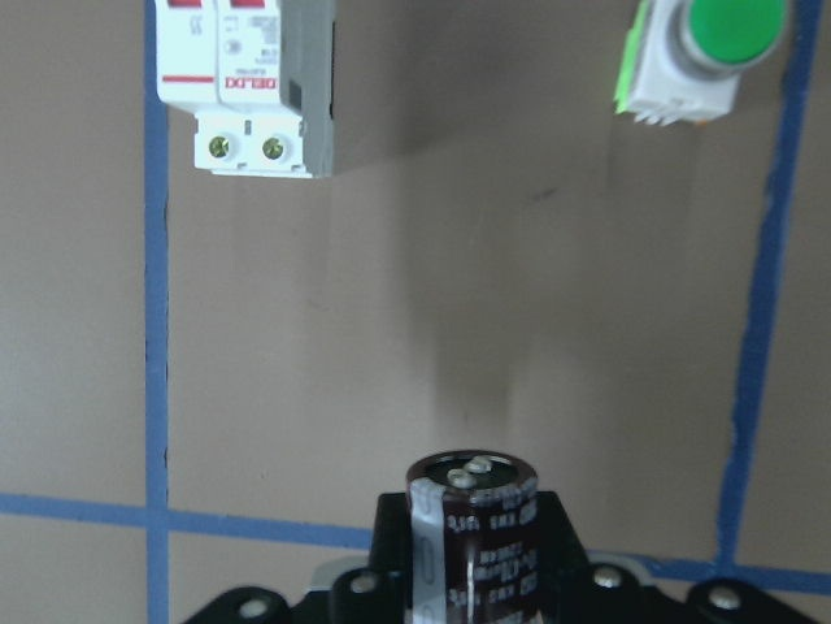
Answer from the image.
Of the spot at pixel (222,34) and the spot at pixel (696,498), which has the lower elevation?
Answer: The one that's lower is the spot at pixel (696,498).
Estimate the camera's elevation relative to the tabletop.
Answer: The lens's height over the tabletop is 23.4 centimetres.
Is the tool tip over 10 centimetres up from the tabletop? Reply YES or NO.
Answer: NO
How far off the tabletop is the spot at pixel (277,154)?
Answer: Measured up from the tabletop, the spot at pixel (277,154) is at 4.1 centimetres.
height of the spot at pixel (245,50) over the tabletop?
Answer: Relative to the tabletop, the height of the spot at pixel (245,50) is 6.5 centimetres.
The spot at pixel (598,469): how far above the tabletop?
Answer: Relative to the tabletop, the height of the spot at pixel (598,469) is 0.0 centimetres.
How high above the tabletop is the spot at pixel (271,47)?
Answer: Relative to the tabletop, the height of the spot at pixel (271,47) is 6.5 centimetres.
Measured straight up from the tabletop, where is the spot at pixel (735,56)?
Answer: Measured up from the tabletop, the spot at pixel (735,56) is at 6.1 centimetres.
